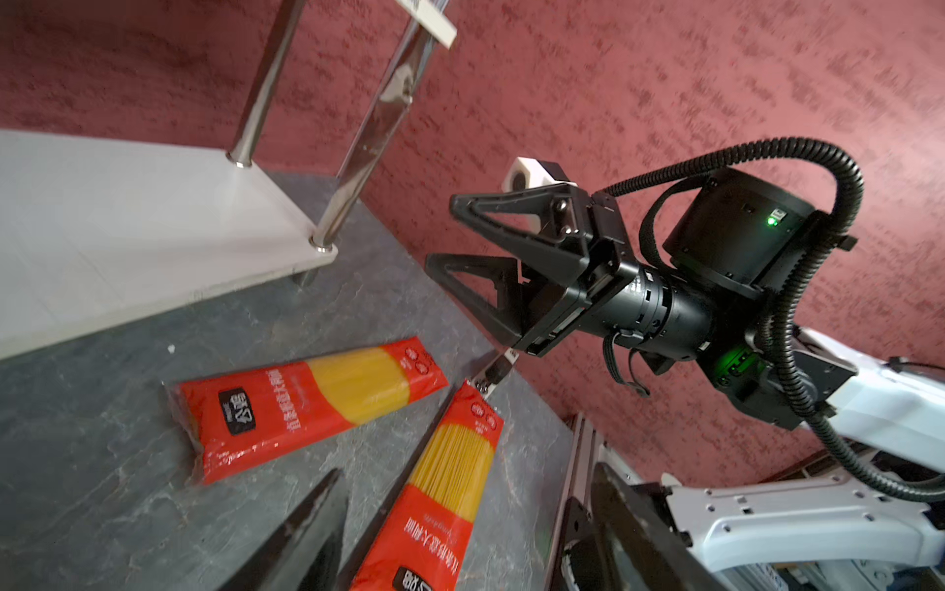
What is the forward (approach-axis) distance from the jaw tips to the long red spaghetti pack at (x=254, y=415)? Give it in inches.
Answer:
6.2 in
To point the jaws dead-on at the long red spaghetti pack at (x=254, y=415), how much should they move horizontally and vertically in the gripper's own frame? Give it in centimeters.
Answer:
18.7 cm left / 13.4 cm down
